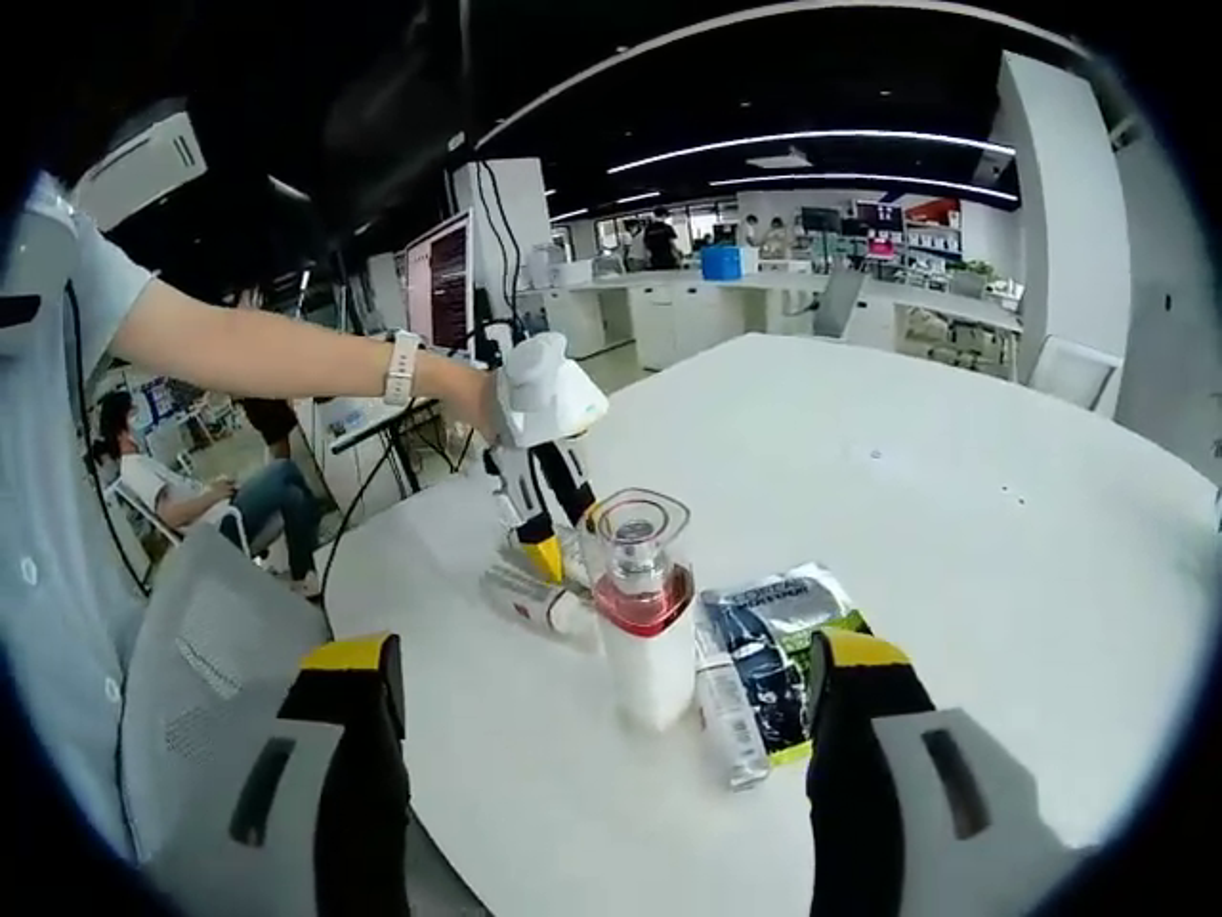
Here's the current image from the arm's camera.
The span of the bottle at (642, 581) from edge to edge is 4 centimeters.
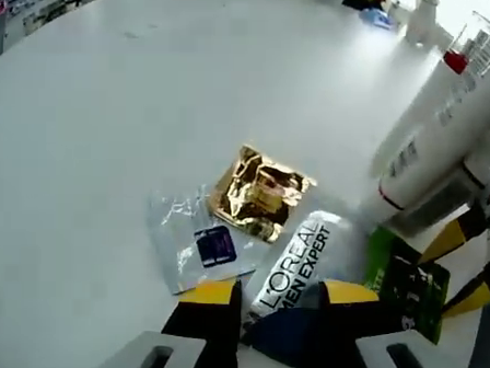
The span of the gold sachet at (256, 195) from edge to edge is 5 centimeters.
